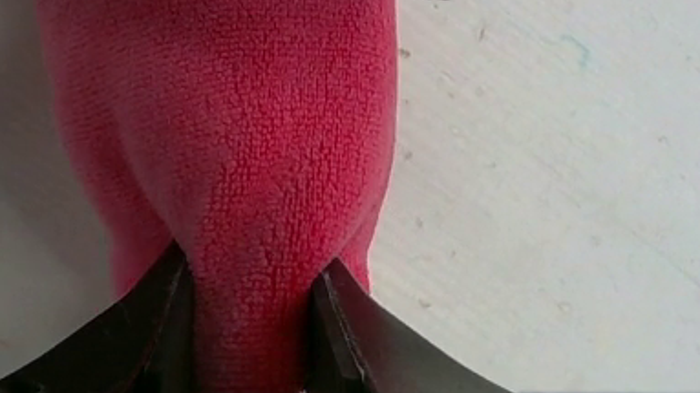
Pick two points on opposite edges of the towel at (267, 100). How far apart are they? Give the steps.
Real size ≈ 6.8 cm
Opposite edges: (55, 108), (393, 96)
Size in the image = √((393 - 55)² + (108 - 96)²) = 338 px
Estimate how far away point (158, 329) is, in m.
0.095
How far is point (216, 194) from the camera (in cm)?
12.3
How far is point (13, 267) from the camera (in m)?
0.180
